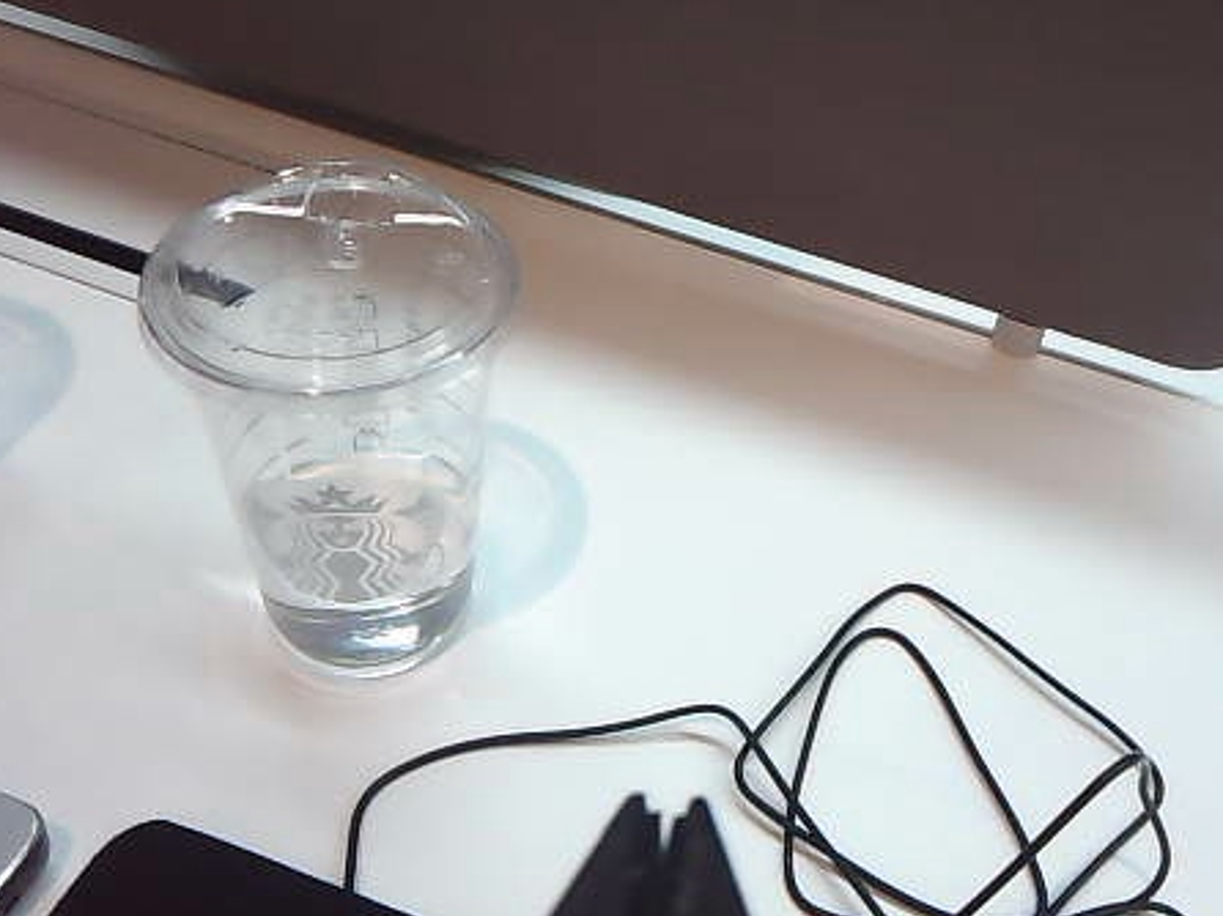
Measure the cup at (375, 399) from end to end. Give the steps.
Physical size ≈ 15.3 cm
Edges: (277, 174), (464, 604)
Size in pixels = √((464 − 277)² + (604 − 174)²) = 469 px
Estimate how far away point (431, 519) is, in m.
0.372
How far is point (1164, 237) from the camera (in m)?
0.516
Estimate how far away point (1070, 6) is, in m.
0.465
